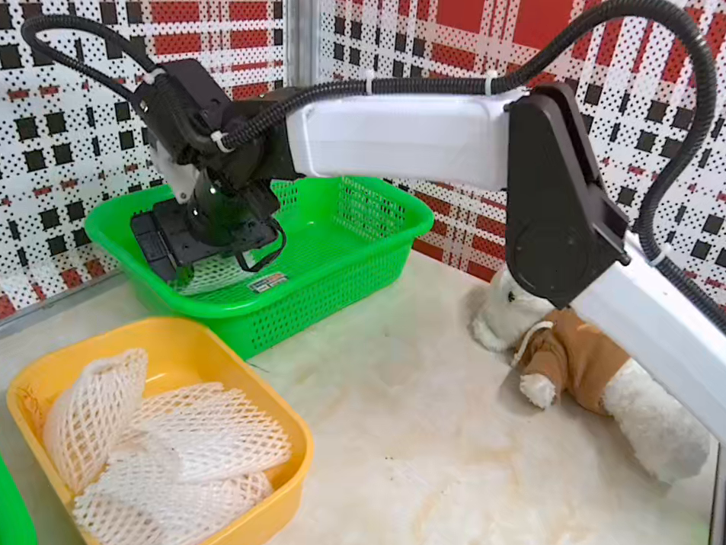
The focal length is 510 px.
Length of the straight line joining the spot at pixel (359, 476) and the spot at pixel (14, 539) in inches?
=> Roughly 10.0 inches.
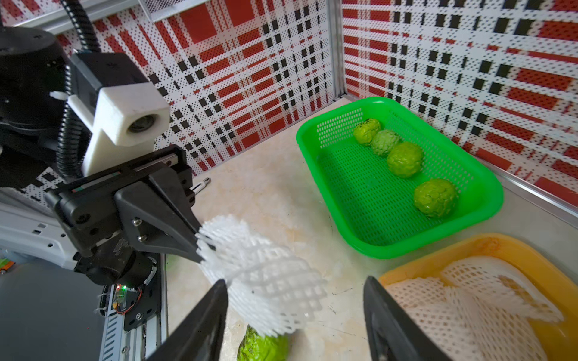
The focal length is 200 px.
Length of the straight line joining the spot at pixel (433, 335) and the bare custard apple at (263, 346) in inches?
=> Roughly 9.2 inches.
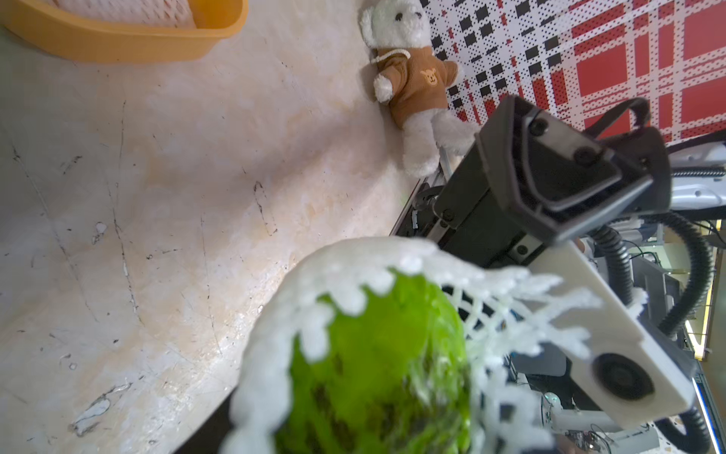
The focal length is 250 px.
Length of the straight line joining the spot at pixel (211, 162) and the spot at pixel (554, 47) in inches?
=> Roughly 25.8 inches.
